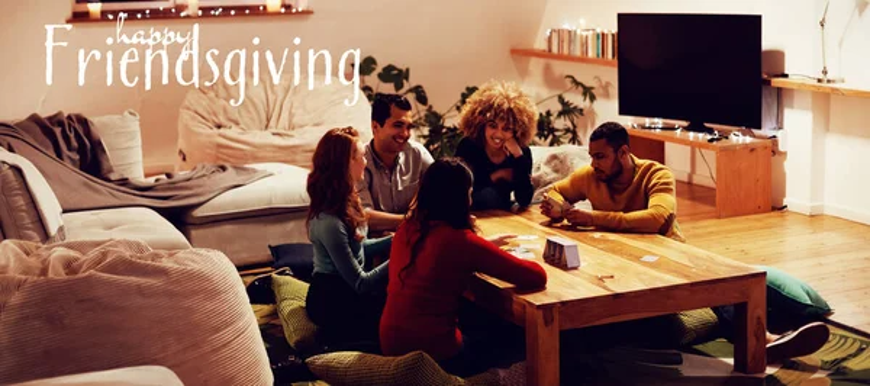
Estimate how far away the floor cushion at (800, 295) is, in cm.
470.3
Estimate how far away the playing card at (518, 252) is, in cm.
430.9
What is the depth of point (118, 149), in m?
6.121
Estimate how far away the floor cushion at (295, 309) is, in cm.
470.7
